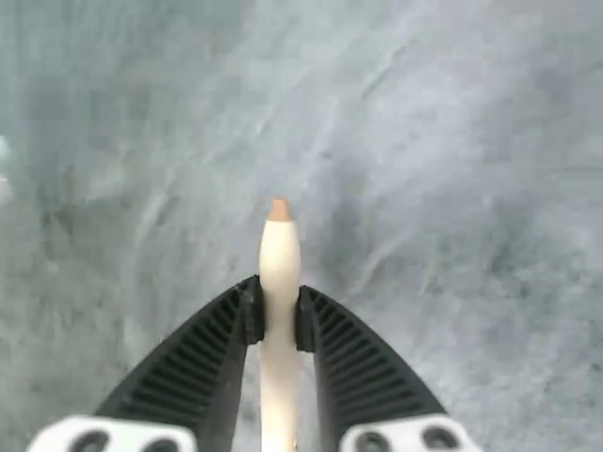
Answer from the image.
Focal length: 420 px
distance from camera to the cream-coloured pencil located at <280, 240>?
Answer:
0.120 m
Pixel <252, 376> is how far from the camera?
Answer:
0.161 m
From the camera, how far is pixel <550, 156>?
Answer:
0.141 m
